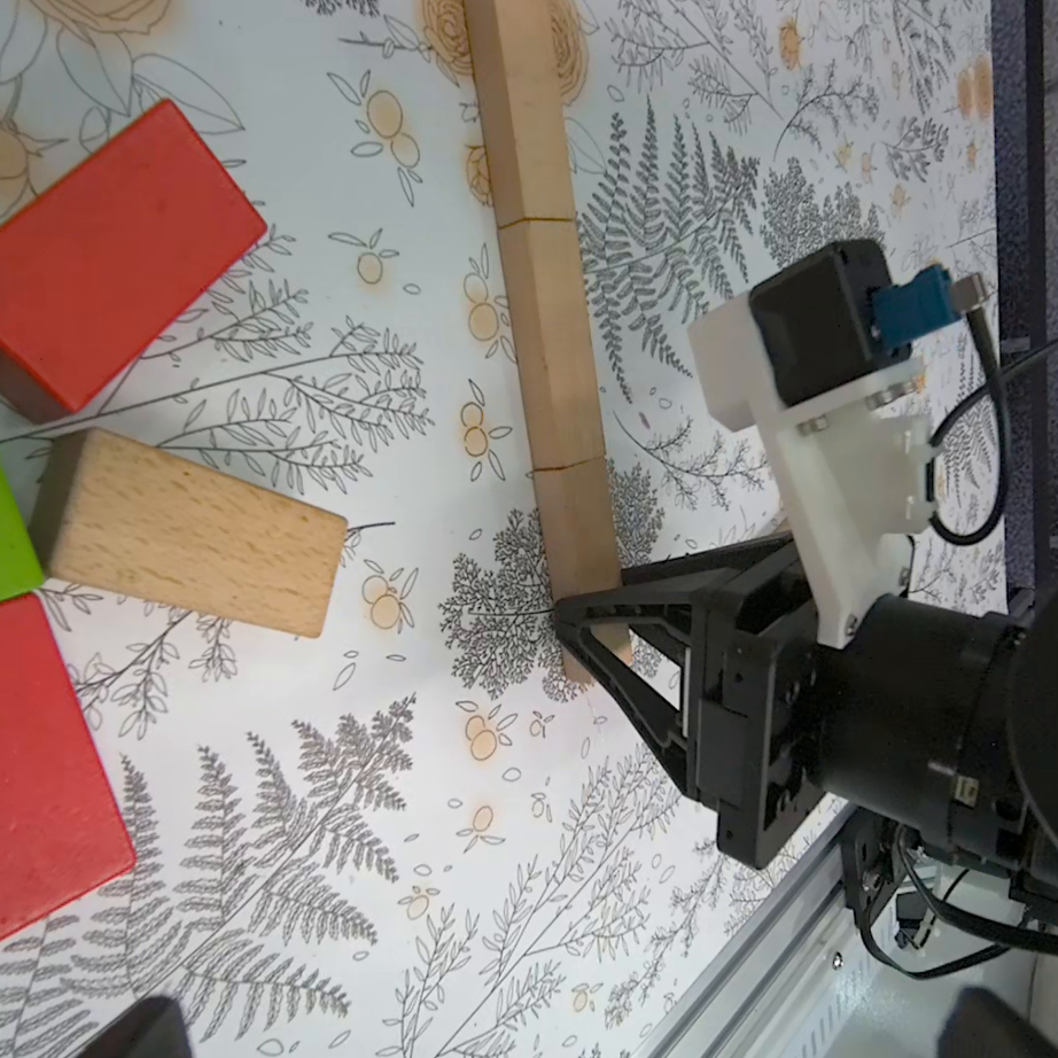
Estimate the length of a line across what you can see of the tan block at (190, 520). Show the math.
True size ≈ 2.9 cm
Opposite edges: (167, 607), (205, 466)
Apparent size = √((205 − 167)² + (607 − 466)²) = 146 px
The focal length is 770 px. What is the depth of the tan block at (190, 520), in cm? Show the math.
Depth = focal length × true size / apparent size = 770 × 2.9 / 146 = 15.3 cm
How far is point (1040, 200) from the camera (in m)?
0.643
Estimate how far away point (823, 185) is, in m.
0.407
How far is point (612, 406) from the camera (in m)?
0.301
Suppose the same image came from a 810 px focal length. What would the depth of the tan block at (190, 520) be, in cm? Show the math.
Depth = focal length × true size / apparent size = 810 × 2.9 / 146 = 16.1 cm
